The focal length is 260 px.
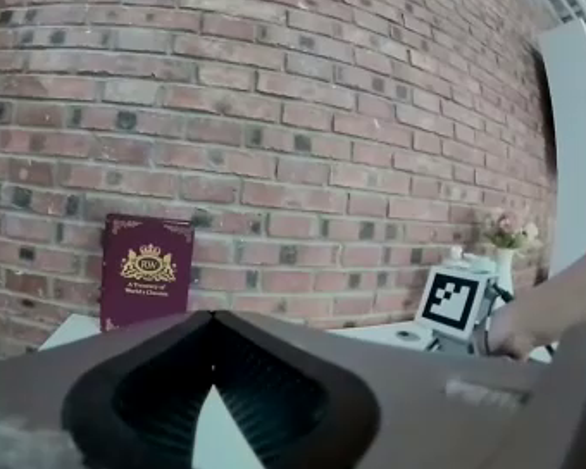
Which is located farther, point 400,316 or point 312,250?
point 400,316

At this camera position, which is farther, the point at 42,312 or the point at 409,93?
the point at 409,93

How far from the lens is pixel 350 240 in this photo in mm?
616

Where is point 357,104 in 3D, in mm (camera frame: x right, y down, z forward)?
(163, -289, 570)

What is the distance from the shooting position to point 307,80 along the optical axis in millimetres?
510

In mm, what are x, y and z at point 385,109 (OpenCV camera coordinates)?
(239, -289, 604)

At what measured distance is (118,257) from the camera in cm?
37.4

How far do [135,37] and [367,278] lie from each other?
0.745m

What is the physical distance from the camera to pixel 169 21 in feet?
1.203

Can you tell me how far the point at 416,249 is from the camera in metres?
0.710

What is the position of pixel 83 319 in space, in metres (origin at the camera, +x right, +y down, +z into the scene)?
(-0.380, 0.188, 0.392)

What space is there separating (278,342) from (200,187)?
0.424 meters

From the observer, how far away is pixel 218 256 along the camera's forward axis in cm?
49.8

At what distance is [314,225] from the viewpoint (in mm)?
571

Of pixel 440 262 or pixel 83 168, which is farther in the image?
pixel 440 262

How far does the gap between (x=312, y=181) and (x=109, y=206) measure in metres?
0.413

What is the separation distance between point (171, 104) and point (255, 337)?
46.8cm

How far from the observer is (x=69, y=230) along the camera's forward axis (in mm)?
370

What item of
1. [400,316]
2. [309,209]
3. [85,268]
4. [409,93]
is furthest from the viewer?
[400,316]

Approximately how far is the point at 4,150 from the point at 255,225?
1.781 ft

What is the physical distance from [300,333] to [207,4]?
61.1 cm

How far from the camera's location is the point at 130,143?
15.30 inches

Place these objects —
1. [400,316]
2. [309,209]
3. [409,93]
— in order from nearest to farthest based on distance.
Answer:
[309,209] → [409,93] → [400,316]
